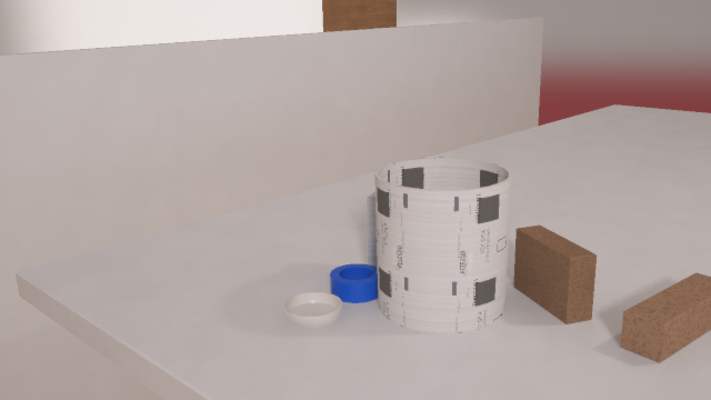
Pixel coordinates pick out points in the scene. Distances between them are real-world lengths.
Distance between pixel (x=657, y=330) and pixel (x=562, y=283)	3.4 inches
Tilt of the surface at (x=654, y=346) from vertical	0°
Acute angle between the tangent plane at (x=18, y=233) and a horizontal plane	90°
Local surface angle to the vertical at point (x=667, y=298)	90°
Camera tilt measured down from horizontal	16°
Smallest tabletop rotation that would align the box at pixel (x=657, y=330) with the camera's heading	51°
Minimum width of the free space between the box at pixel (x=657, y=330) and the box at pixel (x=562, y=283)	1.6 inches
